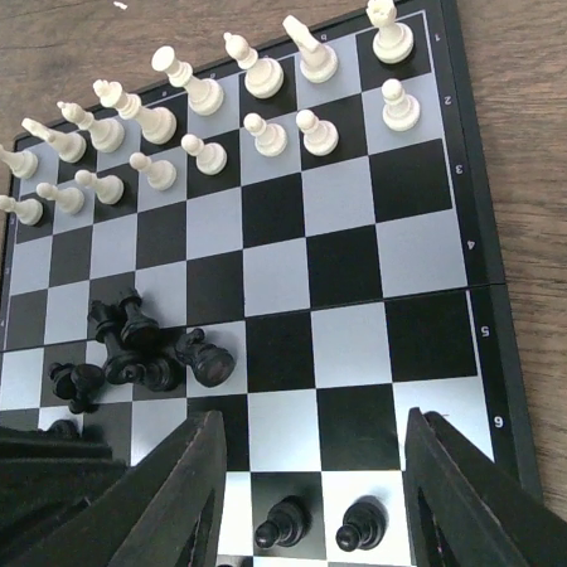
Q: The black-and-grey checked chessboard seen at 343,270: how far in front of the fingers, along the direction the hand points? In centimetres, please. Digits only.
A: 11.4
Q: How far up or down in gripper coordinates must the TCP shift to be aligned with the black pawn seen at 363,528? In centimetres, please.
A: 8.3 down
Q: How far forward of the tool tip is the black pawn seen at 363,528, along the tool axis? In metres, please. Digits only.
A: 0.043
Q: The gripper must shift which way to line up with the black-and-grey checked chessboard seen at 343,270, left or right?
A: right
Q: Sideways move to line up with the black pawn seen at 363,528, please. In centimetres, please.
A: 1.8 right
